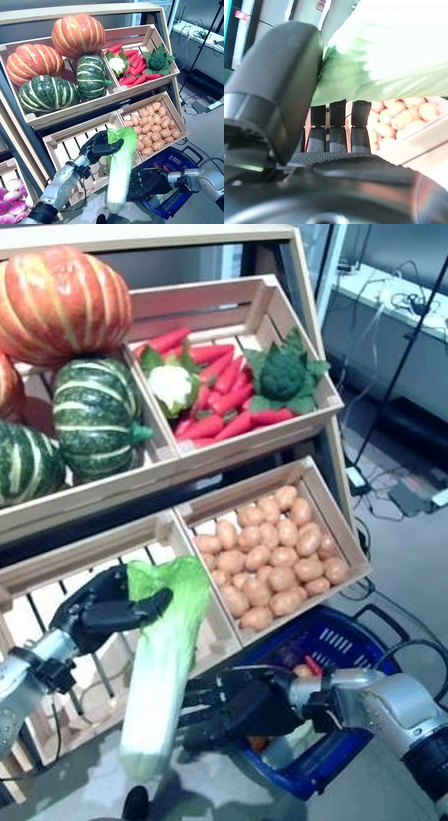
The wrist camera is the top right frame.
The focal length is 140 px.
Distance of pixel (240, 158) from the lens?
2.0 inches
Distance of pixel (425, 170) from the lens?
16.5 inches
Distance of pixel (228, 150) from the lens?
2.0 inches
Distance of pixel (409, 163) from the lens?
16.9 inches
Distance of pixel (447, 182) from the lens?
14.5 inches
